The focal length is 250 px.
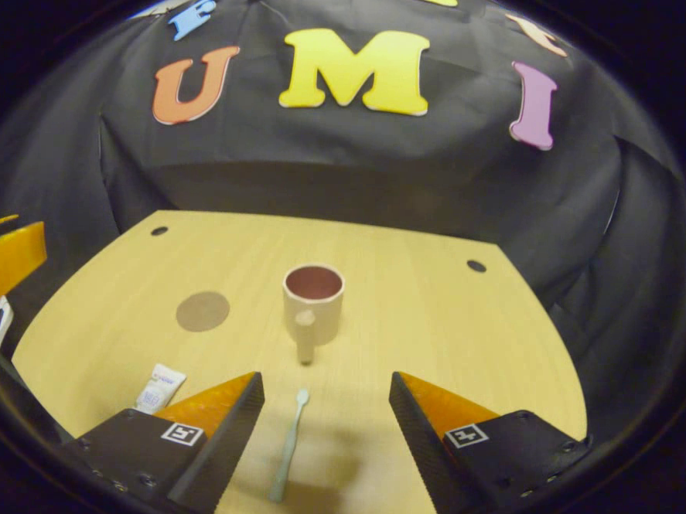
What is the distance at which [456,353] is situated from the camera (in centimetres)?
33.1

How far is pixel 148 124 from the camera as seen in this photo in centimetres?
48.1

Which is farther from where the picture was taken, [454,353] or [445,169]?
[445,169]

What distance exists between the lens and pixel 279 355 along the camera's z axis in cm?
30.9

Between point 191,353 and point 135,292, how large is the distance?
223mm

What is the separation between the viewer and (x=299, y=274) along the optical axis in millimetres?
342

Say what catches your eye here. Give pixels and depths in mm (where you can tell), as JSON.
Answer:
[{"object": "coaster", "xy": [203, 311], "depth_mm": 356}, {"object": "pale green toothbrush", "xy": [289, 446], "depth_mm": 191}, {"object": "cup", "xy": [313, 299]}]

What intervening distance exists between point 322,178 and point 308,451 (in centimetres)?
62.1

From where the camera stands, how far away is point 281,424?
219 mm

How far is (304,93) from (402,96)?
229mm

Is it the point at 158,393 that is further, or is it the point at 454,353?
the point at 454,353

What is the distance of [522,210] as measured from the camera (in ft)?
1.834

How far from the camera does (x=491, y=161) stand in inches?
19.38

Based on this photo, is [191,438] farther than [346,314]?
No

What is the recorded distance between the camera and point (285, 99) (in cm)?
47.8

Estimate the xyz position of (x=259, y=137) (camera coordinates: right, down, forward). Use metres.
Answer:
(-0.205, -0.347, 0.537)

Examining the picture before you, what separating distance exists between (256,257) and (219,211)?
304 millimetres

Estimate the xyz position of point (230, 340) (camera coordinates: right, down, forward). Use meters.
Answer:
(-0.165, 0.138, 0.317)
